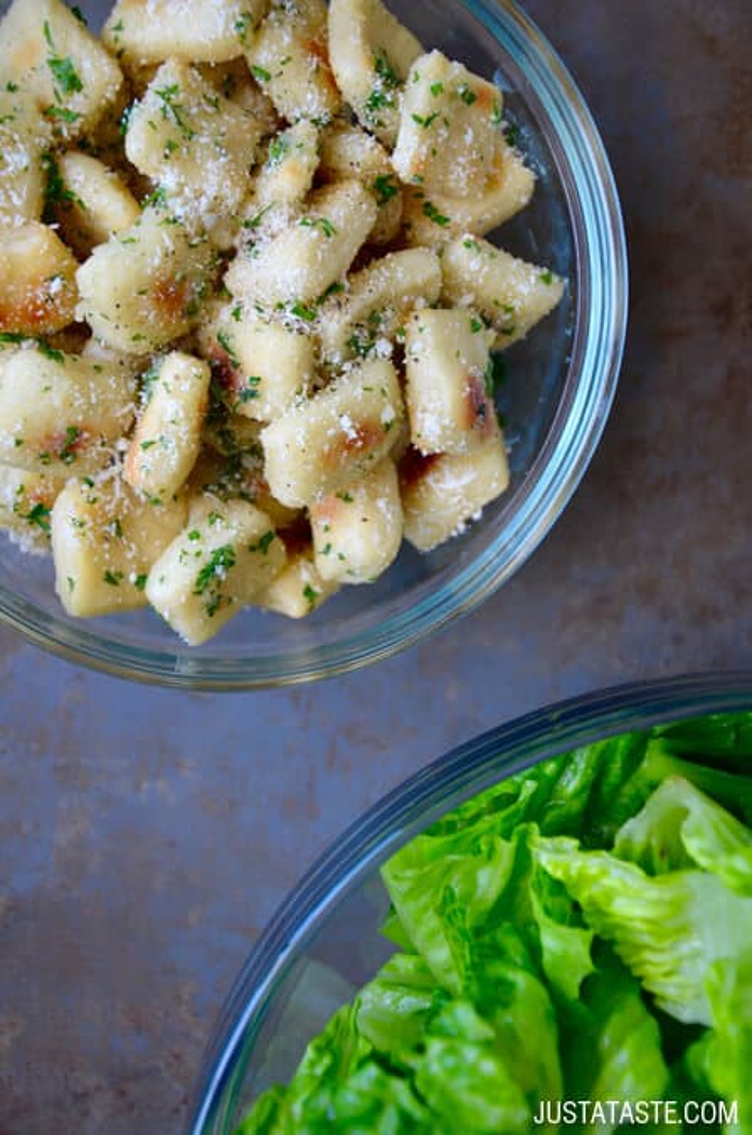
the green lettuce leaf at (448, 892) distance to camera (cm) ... 46.1
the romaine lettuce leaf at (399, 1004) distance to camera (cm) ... 45.7
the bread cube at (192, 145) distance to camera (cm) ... 46.9
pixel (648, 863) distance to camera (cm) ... 44.1
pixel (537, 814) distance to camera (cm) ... 47.5
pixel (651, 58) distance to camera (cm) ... 54.4
